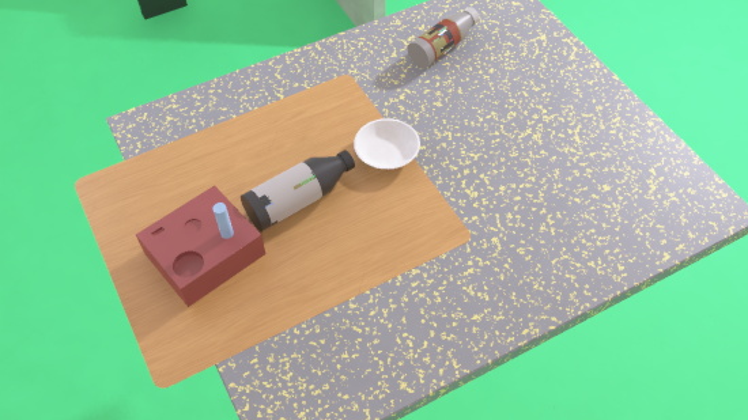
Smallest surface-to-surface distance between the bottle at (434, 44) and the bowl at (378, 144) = 134 millimetres
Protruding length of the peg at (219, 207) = 58 millimetres
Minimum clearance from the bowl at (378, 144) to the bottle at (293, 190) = 17 millimetres
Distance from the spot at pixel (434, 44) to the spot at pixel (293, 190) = 371 millimetres
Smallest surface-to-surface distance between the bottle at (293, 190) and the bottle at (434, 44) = 236 millimetres
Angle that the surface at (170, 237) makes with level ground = 1°
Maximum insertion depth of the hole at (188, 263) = 9 millimetres
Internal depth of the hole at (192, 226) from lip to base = 3 millimetres
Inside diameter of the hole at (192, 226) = 24 millimetres
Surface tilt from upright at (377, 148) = 89°
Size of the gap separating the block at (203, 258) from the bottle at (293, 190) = 13 millimetres
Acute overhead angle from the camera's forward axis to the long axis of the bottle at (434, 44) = 46°
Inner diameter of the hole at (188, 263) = 41 millimetres
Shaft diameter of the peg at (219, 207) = 17 millimetres
